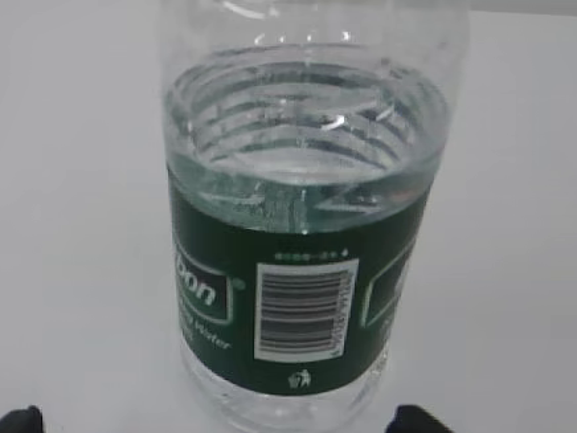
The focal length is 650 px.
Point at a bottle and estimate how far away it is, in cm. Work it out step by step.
Position in the image: (298, 264)
Edges: (171, 219), (421, 219)
Size in pixels = 421 - 171 = 250 px
True size: about 5.5 cm
Distance = focal length * true size / size in pixels = 650 * 5.5 / 250 = 14.3 cm
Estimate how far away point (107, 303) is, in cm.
22.4
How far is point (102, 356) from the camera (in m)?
0.207
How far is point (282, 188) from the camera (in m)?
0.124
